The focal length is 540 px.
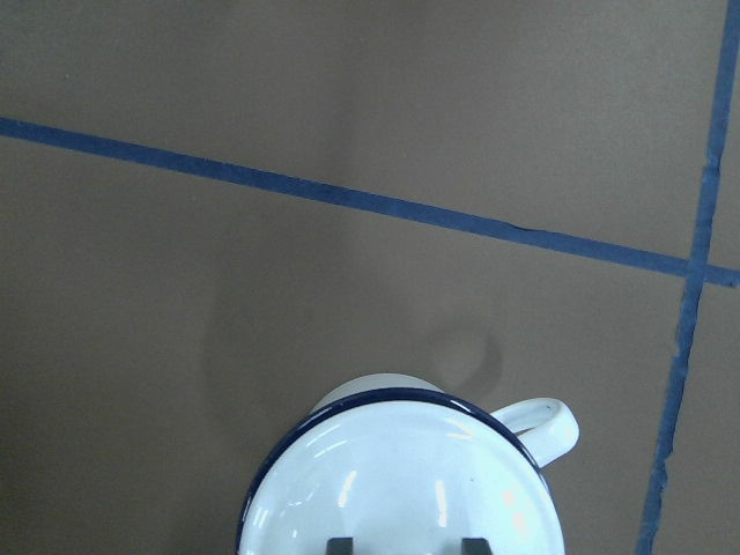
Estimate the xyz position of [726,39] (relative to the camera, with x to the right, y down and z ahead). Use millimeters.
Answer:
(195, -132, 292)

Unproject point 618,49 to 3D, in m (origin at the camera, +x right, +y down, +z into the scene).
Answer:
(0.135, -0.125, 0.291)

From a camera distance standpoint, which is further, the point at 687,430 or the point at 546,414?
the point at 687,430

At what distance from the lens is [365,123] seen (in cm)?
28.8

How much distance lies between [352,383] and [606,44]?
22.8cm

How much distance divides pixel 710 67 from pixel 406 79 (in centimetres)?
16.6

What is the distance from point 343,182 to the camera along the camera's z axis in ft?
0.94

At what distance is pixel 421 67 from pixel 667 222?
0.16 meters

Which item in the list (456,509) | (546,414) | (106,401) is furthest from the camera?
(106,401)

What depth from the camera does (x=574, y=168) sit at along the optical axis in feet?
0.94

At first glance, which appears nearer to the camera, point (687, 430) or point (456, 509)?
point (456, 509)

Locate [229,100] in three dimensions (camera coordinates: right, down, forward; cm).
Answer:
(-7.5, -9.6, 28.8)

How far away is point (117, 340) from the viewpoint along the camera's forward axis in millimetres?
282

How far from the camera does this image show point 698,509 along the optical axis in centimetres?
28.2

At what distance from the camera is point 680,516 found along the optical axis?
0.28 m

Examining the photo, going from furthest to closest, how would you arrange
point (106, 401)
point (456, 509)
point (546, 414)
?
1. point (106, 401)
2. point (546, 414)
3. point (456, 509)

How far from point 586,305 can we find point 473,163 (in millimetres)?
97

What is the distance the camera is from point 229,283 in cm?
28.4

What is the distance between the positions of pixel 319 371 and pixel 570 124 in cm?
18.9

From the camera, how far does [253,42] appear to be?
290 millimetres

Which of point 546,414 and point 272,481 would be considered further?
point 546,414

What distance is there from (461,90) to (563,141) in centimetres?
6.1

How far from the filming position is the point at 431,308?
0.933 ft
